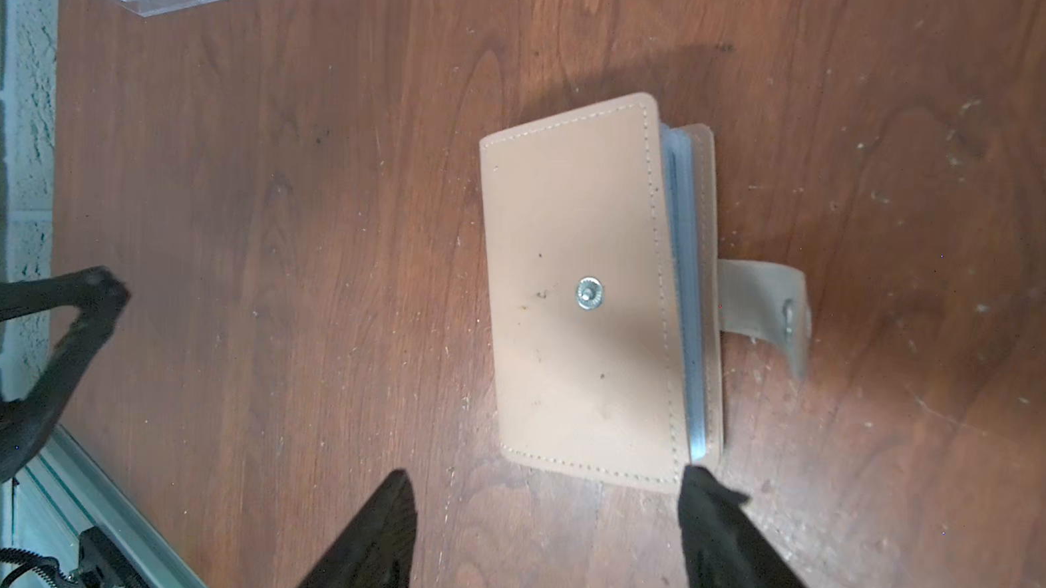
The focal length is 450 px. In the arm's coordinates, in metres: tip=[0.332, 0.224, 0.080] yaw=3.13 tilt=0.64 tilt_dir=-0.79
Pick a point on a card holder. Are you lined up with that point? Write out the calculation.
Card holder: at (577, 235)
Going straight down, the gripper lands at: (610, 432)
Error right in the picture ≈ -0.012 m
Error up in the picture ≈ 0.051 m
Picture right, in the arm's axes = (cos(yaw), sin(yaw)) = (cos(3.13), sin(3.13)) = (-1.000, 0.012)
Picture up, in the arm's axes = (-sin(yaw), cos(yaw)) = (-0.012, -1.000)
Move = error right × picture right + error up × picture up = -0.012 × (-1.000, 0.012) + 0.051 × (-0.012, -1.000) = (0.011, -0.051) m
Goal = tip + move = (0.332, 0.224) + (0.011, -0.051) = (0.343, 0.173) m
Distance to move = √(0.011² + (-0.051)²) = 0.052 m
Lined up (within 0.02 m)? 0.052 ≥ 0.02, so no
